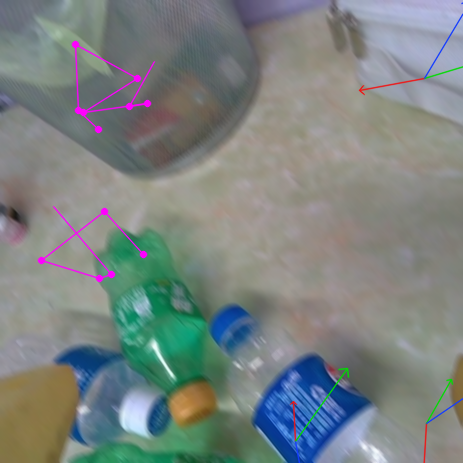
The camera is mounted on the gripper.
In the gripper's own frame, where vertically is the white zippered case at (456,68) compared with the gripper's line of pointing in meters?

Estimate: 0.068 meters up.

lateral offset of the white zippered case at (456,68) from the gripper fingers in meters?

Should be 0.126 meters right.

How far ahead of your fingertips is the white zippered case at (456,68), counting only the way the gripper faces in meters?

0.190 meters forward.

